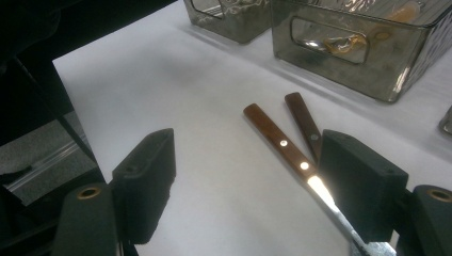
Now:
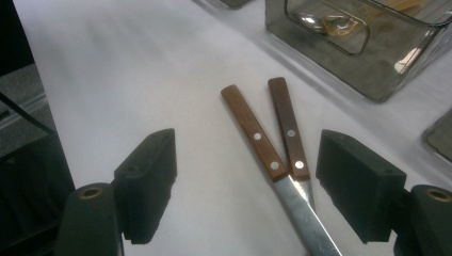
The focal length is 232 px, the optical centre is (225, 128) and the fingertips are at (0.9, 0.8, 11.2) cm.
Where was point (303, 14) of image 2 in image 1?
[306, 40]
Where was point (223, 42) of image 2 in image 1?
[238, 71]
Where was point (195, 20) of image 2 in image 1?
[210, 57]
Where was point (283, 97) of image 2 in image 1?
[300, 108]
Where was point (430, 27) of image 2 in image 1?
[420, 29]
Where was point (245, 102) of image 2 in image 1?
[267, 116]
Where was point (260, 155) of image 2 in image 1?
[288, 159]
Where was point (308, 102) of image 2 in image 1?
[324, 111]
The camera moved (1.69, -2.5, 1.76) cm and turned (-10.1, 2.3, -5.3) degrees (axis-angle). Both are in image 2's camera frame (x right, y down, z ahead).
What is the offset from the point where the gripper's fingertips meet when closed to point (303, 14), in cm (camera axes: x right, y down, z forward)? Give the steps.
Match in image 1: (306, 40)
Lens distortion: small
With the camera's turn undone = (306, 40) rotated by (10.1, -2.3, 5.3) degrees = (312, -1)
Shift in y = -1 − 14 = -15 px
Pixels from centre = -1 − 128 = -129 px
Depth = (focal length × move down − pixels from centre × move ahead) ÷ shift = (232 × (-2.5) − (-129) × 1.76) ÷ (-15) = (-580 − (-227.04)) ÷ (-15) = -352.96 ÷ (-15) = 23.5 cm
Right of the camera ≈ 8.0 cm
Down from the camera ≈ -11.7 cm
From the fingertips = (right, down, depth) − fingertips = (8.0, -11.7, 23.5) − (0.9, 0.8, 11.2) = (7.1, -12.5, 12.3) cm
Would the fingertips close on that exact spot? no
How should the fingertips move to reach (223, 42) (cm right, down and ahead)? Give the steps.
Match in image 1: (238, 71)
Lens distortion: small
With the camera's turn undone = (238, 71) rotated by (10.1, -2.3, 5.3) degrees = (237, 27)
Shift in y = 27 − 42 = -15 px
Pixels from centre = 27 − 128 = -101 px
Depth = (focal length × move down − pixels from centre × move ahead) ÷ shift = (232 × (-2.5) − (-101) × 1.76) ÷ (-15) = (-580 − (-177.76)) ÷ (-15) = -402.24 ÷ (-15) = 26.8 cm
Right of the camera ≈ -0.2 cm
Down from the camera ≈ -10.1 cm
From the fingertips = (right, down, depth) − fingertips = (-0.2, -10.1, 26.8) − (0.9, 0.8, 11.2) = (-1.1, -10.9, 15.6) cm
Would the fingertips close on that exact spot? no
